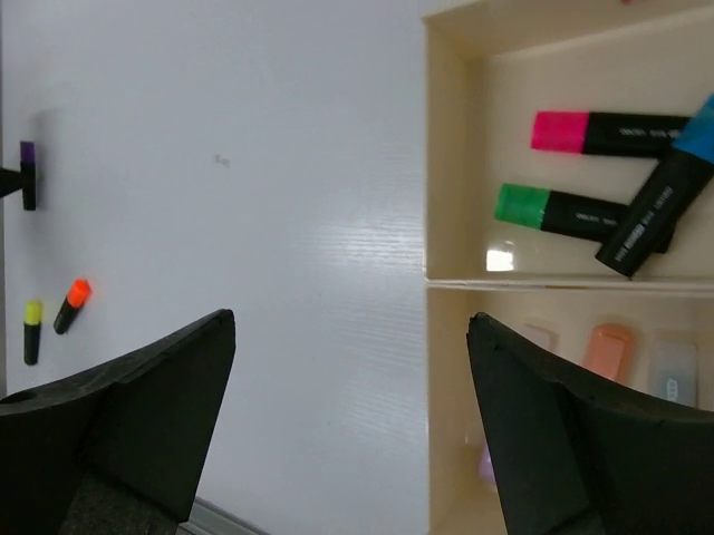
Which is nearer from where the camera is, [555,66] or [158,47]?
[555,66]

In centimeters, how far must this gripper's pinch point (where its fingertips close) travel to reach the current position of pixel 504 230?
19.9

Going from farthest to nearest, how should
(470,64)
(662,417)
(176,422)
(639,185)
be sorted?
1. (470,64)
2. (639,185)
3. (176,422)
4. (662,417)

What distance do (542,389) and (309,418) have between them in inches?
14.23

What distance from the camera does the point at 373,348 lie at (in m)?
0.376

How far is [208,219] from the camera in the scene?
18.83 inches

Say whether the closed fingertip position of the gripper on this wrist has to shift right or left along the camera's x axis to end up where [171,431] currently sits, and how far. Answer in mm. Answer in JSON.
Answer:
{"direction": "left", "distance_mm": 40}

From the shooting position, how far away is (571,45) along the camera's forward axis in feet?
0.939

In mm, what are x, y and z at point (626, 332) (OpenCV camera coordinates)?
(162, 43, 271)

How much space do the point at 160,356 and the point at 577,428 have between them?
0.087 metres

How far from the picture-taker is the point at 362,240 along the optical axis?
0.378 metres

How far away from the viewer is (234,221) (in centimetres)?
45.6

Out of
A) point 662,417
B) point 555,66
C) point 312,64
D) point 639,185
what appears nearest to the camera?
point 662,417

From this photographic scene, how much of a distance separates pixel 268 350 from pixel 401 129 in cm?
24.7

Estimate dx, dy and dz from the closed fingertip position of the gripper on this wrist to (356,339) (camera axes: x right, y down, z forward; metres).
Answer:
(-0.003, 0.047, 0.235)

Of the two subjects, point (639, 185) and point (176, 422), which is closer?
point (176, 422)

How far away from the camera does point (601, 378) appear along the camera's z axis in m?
0.088

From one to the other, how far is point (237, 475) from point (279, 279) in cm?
22.4

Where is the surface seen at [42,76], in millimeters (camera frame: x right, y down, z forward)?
(-492, -286, 658)

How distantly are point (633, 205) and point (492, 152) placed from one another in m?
0.102

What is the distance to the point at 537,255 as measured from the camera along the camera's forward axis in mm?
302

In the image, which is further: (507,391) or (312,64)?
(312,64)

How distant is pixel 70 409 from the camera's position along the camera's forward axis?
2.70 inches

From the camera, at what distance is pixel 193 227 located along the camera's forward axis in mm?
491

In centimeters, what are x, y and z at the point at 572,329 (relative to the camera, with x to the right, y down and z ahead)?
(13.8, 4.4, 29.1)

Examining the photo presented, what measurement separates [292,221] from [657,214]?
291mm

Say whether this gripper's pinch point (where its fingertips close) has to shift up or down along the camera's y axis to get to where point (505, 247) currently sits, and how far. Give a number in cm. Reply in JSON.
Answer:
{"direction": "up", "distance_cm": 3.1}
